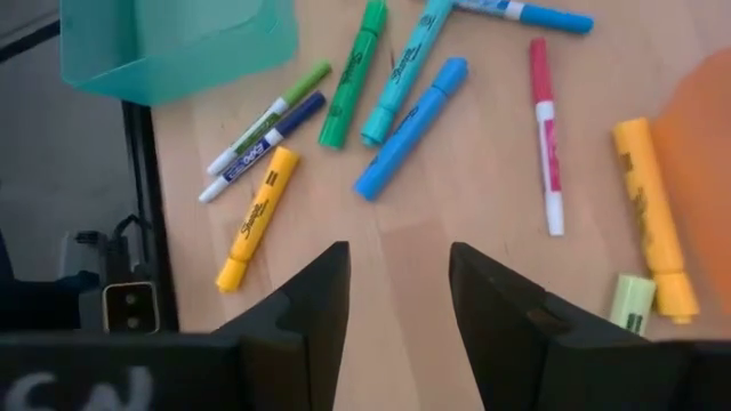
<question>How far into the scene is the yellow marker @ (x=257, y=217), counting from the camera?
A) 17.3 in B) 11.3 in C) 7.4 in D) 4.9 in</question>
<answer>B)</answer>
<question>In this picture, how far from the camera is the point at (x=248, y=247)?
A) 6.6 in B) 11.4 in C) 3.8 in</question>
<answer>B)</answer>
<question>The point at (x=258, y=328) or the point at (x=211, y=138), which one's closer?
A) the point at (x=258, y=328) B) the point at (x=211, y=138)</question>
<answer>A)</answer>
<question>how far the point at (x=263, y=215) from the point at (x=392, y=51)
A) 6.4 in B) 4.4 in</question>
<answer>A)</answer>
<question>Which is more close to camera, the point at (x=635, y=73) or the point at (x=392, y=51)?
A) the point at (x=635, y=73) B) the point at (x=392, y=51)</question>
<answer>A)</answer>
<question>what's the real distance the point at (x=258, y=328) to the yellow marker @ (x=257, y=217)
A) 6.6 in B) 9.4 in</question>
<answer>B)</answer>
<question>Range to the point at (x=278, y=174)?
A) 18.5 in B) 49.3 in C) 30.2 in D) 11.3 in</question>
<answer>D)</answer>
